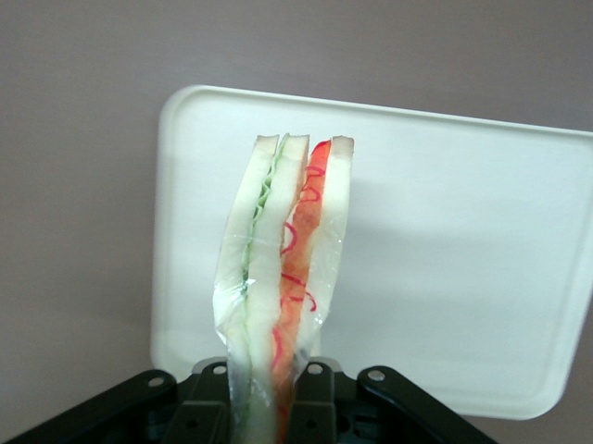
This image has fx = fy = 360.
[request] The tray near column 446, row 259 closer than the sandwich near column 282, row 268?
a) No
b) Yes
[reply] a
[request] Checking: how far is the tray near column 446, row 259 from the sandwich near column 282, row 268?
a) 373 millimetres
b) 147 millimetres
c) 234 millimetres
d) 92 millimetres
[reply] c
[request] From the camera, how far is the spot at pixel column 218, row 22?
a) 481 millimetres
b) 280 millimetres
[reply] b
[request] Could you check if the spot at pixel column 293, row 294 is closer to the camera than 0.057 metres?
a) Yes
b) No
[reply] b
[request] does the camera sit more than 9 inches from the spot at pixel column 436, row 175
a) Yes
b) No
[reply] a
